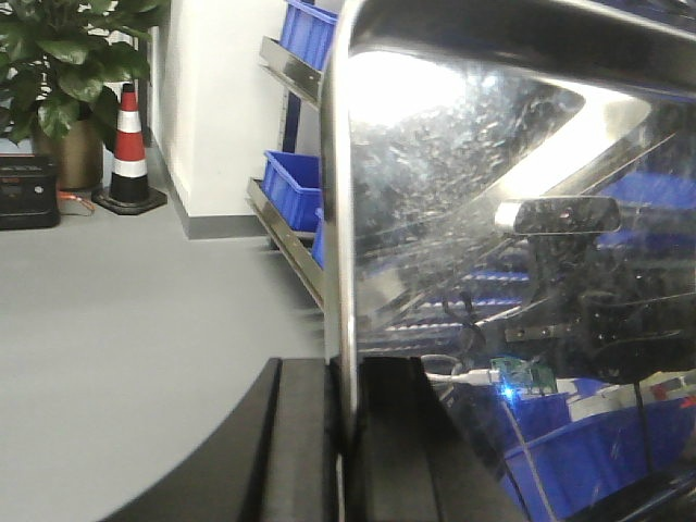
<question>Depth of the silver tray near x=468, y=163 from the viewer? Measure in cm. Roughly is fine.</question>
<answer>About 18cm</answer>
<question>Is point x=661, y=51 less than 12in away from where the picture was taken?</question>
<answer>Yes</answer>
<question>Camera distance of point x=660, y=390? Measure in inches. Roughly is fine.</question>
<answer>About 9in</answer>
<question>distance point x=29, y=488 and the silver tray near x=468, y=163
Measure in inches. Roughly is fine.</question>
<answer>About 58in</answer>
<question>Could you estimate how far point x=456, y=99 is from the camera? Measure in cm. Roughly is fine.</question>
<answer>About 18cm</answer>
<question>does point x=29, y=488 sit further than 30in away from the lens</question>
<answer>Yes</answer>
